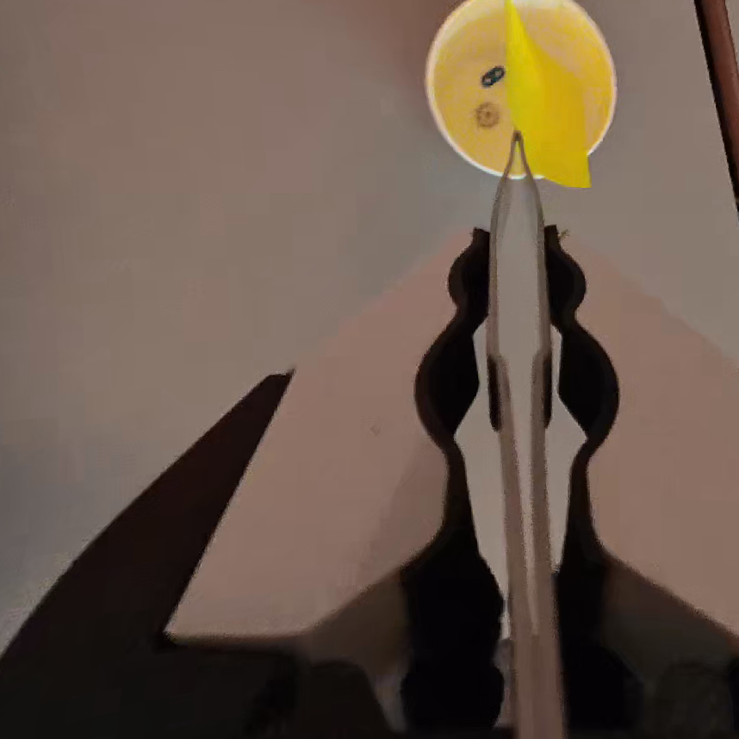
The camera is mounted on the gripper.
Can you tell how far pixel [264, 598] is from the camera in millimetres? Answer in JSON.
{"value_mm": 73}
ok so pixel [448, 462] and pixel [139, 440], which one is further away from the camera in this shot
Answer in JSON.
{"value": "pixel [139, 440]"}
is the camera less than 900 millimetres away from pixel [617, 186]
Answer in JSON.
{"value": true}
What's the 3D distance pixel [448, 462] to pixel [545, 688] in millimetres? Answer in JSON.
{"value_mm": 28}
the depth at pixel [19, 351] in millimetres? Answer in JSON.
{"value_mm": 474}
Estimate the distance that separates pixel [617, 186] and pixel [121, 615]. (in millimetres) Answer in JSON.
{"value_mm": 422}
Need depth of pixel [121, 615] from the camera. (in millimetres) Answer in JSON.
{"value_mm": 75}
